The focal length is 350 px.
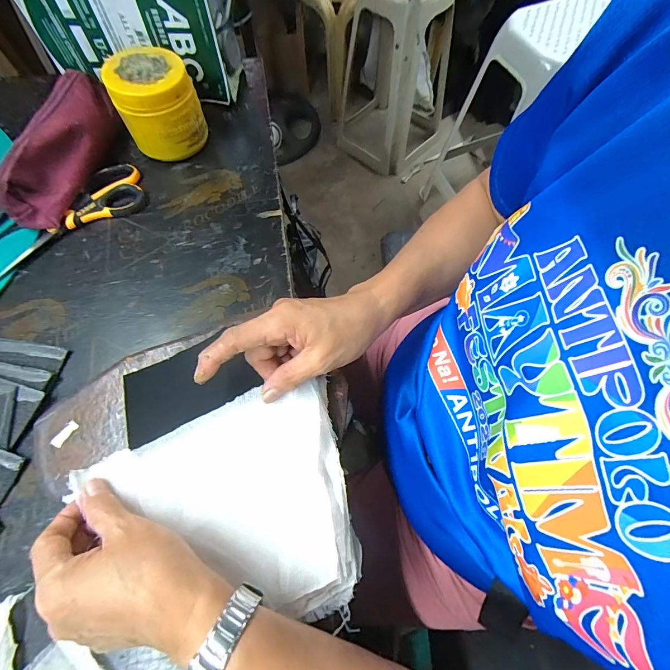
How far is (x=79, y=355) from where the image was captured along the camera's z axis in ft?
1.181

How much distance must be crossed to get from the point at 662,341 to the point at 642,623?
11.7cm

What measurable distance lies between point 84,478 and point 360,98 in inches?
73.95

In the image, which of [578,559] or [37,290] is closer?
[578,559]

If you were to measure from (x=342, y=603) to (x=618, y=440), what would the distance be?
0.752 ft

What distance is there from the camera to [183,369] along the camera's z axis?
0.310 meters

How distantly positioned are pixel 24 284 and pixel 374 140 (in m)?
1.368

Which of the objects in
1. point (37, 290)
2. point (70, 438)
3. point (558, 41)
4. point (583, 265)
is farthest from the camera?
point (558, 41)

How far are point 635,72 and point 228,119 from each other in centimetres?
49.7

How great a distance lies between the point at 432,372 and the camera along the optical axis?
0.291 m

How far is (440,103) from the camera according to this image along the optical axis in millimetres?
1488

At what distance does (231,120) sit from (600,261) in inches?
20.36

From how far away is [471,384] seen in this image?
26.5 centimetres

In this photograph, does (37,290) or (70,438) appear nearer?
(70,438)

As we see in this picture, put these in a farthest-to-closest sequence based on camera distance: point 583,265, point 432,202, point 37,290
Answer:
1. point 432,202
2. point 37,290
3. point 583,265

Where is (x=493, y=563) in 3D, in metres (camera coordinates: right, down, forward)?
(0.119, 0.172, 0.265)

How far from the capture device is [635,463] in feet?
0.501

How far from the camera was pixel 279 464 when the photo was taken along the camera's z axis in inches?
11.29

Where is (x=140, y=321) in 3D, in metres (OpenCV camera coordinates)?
(-0.208, -0.014, 0.376)

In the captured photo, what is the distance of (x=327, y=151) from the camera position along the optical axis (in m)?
1.509

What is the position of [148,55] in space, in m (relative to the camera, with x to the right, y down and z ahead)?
(-0.220, -0.330, 0.415)

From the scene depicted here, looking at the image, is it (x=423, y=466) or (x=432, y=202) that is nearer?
(x=423, y=466)

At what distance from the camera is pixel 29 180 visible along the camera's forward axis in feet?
1.295
